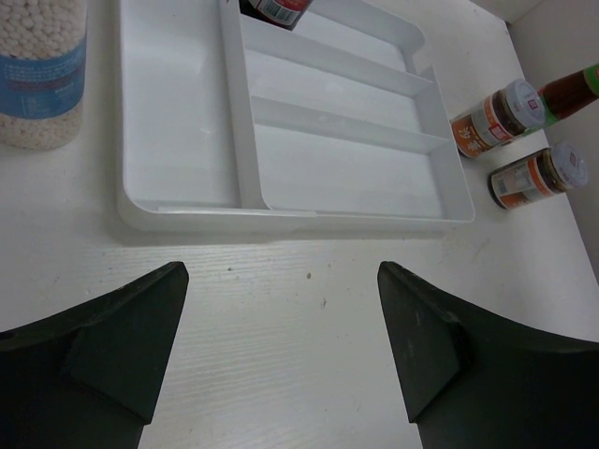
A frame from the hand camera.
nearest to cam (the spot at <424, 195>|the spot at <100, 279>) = The spot at <100, 279>
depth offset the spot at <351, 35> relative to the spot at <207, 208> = 6.3 inches
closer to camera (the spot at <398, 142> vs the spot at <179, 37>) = The spot at <179, 37>
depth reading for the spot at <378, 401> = 12.2 inches
